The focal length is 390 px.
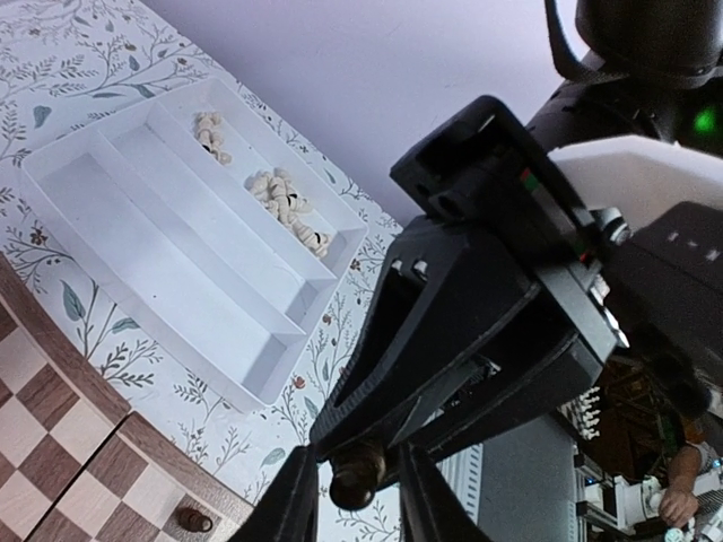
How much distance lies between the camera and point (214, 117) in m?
0.401

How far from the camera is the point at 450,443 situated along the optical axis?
0.100m

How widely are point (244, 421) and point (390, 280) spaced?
0.212m

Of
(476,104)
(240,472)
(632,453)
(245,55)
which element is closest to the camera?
(476,104)

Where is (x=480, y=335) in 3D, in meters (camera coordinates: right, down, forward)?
(0.030, 0.017, 0.089)

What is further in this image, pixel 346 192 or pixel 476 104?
pixel 346 192

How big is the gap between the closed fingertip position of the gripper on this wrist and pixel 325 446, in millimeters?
13

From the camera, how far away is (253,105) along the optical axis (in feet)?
1.580

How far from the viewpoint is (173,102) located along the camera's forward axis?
1.150ft

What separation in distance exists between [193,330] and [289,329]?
82 millimetres

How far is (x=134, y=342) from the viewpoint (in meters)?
0.245

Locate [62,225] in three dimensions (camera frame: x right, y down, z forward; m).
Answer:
(-0.207, -0.028, 0.214)

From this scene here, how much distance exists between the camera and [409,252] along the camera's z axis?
12.5 centimetres

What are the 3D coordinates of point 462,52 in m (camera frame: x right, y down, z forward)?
(0.140, -0.286, 0.451)

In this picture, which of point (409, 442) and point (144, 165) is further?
point (144, 165)

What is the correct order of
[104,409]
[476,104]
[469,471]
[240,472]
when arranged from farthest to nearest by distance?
[469,471], [240,472], [104,409], [476,104]

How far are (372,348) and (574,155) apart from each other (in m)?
0.082

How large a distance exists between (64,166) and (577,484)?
3.171 ft

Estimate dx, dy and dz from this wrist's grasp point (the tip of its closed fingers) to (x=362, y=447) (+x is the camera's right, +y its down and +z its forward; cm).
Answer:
(0.1, -0.1, 0.7)

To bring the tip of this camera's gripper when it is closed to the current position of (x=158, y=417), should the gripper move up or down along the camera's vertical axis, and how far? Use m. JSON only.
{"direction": "down", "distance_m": 0.055}

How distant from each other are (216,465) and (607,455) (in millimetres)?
2887

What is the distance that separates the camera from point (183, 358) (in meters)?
0.256

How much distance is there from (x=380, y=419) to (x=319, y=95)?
1.714 ft

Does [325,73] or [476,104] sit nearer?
[476,104]

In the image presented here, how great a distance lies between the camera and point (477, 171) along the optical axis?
3.39 inches

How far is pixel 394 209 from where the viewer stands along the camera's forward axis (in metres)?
0.619

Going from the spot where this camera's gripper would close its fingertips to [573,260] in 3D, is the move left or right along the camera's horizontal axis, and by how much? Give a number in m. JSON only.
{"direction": "right", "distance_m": 0.056}
